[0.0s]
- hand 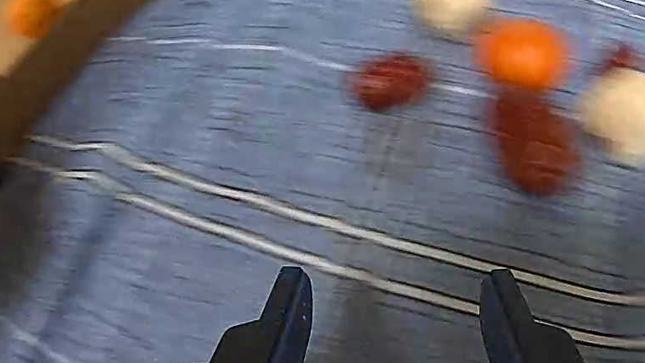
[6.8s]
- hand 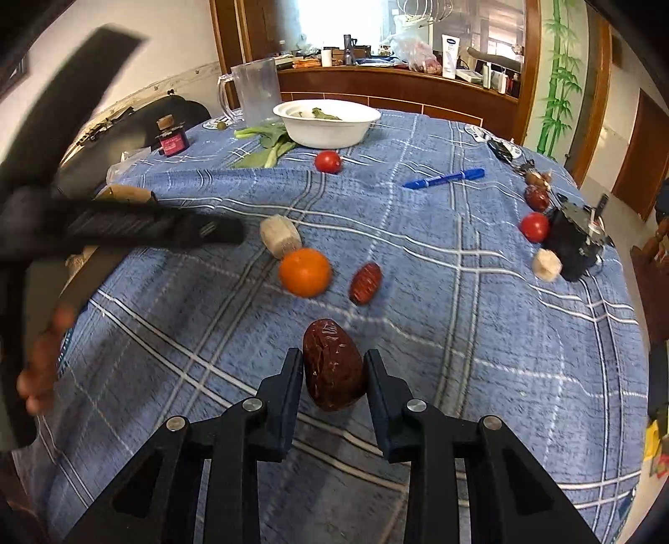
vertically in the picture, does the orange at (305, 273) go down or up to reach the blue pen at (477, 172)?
up
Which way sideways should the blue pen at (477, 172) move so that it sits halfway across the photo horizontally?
left
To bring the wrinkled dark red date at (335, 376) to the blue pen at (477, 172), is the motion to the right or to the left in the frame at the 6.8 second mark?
right
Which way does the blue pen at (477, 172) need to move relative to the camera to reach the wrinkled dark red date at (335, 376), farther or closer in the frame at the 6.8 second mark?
closer
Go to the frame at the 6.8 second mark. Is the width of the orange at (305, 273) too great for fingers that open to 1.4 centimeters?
Yes.
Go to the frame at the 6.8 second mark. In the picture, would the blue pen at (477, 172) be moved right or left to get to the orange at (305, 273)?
left
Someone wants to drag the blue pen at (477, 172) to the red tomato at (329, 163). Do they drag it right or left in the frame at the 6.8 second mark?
left
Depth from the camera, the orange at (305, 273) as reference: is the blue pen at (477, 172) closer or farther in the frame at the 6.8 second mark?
farther
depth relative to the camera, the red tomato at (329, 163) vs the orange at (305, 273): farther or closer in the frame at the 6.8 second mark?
farther
